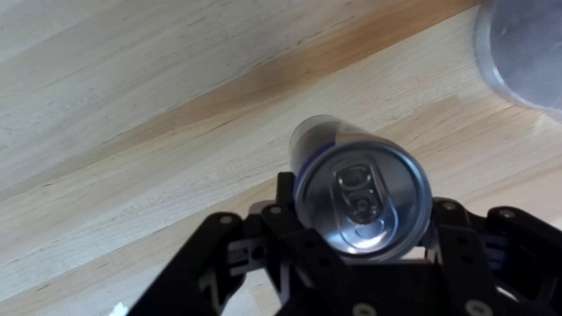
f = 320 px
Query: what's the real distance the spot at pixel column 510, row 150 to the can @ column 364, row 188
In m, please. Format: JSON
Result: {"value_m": 0.27}
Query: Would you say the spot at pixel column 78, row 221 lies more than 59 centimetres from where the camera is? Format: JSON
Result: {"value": false}
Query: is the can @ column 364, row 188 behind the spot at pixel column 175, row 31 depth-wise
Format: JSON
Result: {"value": false}
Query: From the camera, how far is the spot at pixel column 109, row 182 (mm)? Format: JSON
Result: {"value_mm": 303}
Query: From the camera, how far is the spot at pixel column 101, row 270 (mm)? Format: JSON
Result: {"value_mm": 322}
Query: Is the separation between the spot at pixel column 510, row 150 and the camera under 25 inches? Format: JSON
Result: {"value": true}
